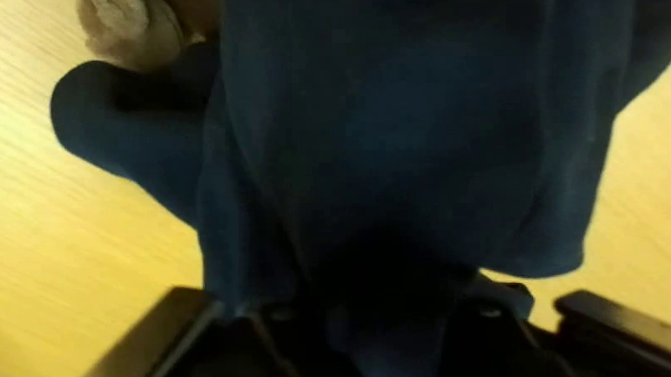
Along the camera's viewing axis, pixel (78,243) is 36 cm out.
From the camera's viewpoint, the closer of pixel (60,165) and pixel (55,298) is pixel (60,165).
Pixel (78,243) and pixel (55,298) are 5 cm apart.
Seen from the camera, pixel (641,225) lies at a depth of 39 cm.
